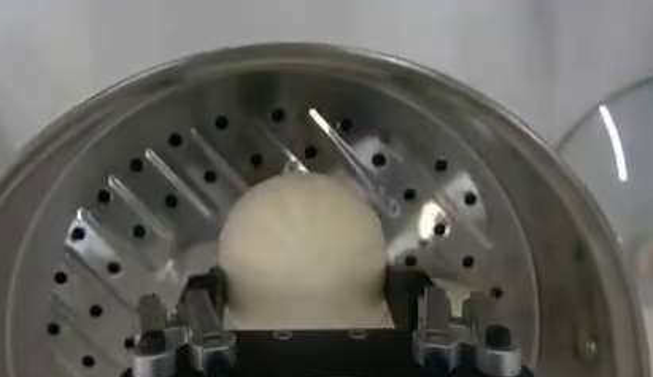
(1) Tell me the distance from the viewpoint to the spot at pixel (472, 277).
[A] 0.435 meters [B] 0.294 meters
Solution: B
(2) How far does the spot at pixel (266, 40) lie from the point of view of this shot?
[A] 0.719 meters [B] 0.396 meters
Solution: B
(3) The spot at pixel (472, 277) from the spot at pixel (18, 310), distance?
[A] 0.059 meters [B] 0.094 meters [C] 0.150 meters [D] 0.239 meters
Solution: D
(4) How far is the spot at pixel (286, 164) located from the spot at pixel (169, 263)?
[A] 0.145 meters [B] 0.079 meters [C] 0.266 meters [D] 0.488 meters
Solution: B
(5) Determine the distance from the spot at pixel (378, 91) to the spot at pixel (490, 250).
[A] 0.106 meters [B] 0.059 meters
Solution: A
